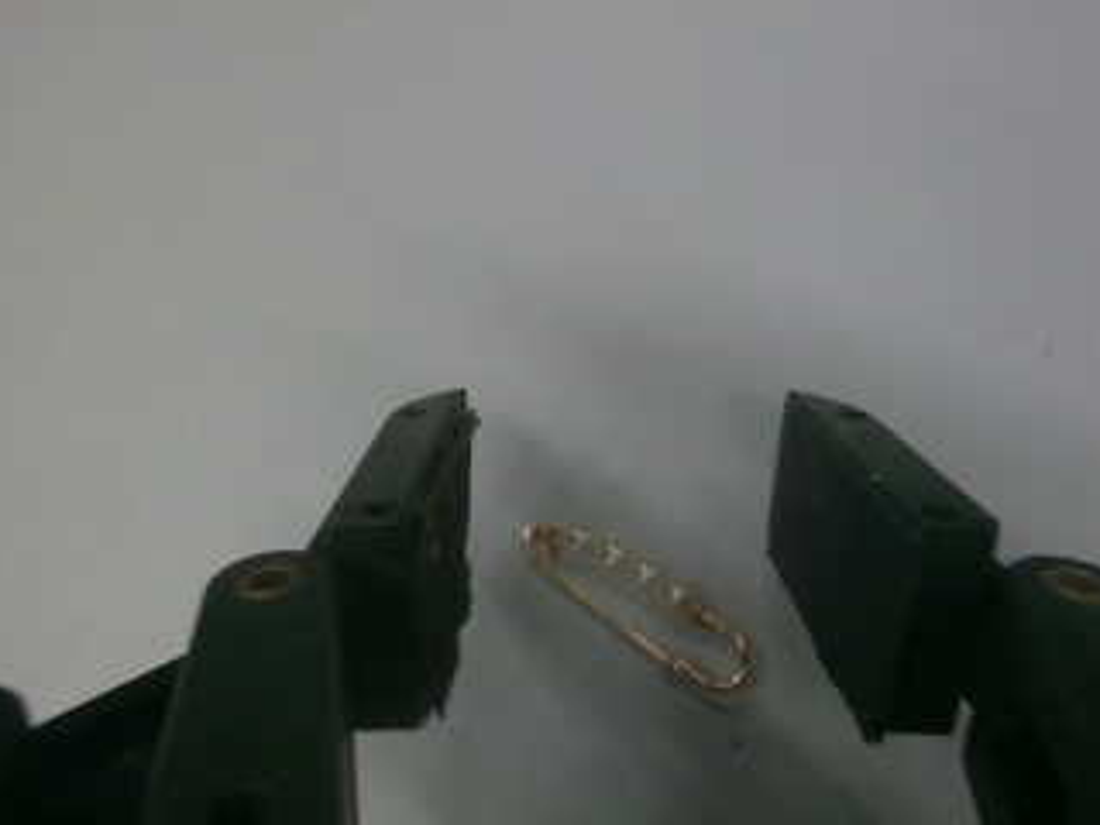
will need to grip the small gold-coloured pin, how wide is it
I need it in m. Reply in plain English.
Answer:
Measured across, the small gold-coloured pin comes to 0.011 metres.
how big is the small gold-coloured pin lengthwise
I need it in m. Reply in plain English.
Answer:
Tip to tip, the small gold-coloured pin measures about 0.038 metres.
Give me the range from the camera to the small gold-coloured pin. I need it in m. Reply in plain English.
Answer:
The distance from the camera to the small gold-coloured pin is 0.119 metres.
